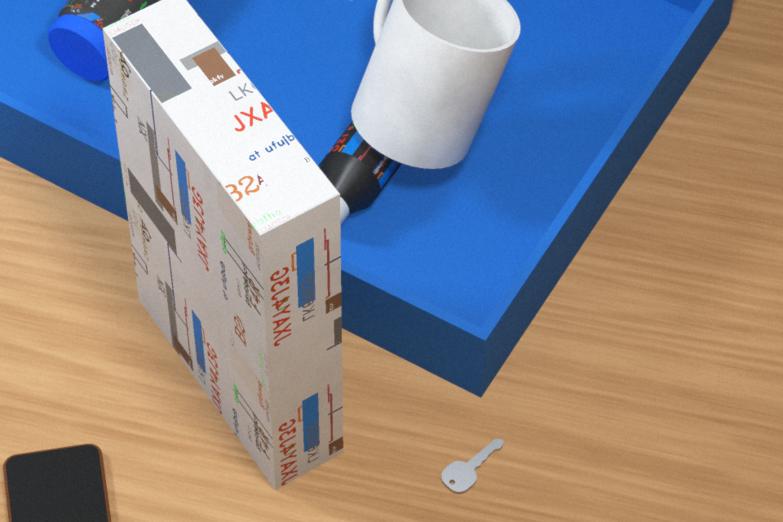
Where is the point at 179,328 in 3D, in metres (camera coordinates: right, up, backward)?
(-0.148, -0.047, -1.731)

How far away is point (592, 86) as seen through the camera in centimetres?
190.8

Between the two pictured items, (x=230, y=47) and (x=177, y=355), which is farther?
(x=230, y=47)

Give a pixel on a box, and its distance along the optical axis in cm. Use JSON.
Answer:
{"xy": [231, 237], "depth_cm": 151.1}

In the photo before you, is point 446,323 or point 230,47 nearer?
point 446,323

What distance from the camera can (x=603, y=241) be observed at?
6.002ft

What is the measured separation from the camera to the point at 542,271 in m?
1.75

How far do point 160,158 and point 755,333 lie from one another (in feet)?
1.56

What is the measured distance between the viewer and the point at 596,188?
5.865ft

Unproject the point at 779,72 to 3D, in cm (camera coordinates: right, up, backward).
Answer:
(30.1, 14.6, -192.1)

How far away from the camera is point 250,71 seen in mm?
1913

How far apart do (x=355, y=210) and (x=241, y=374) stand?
0.716 ft

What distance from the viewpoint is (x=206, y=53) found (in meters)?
1.53

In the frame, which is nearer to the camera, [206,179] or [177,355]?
[206,179]

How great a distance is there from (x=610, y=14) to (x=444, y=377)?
1.188 ft

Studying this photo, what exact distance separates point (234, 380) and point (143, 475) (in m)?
0.11

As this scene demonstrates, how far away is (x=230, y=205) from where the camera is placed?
1480 mm

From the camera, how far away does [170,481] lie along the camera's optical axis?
1711 millimetres
